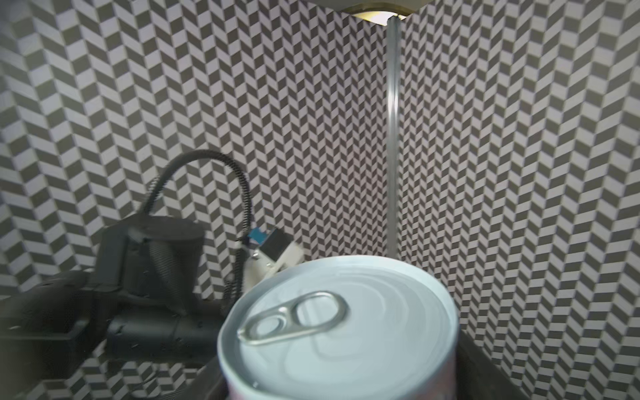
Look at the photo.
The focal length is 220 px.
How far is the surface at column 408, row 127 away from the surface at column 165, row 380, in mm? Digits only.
954

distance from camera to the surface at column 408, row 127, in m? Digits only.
0.749

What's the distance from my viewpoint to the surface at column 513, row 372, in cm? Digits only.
59.6

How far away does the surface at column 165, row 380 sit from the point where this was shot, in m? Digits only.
0.553

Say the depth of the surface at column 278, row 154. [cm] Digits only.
59.5

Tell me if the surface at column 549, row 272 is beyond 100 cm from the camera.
no

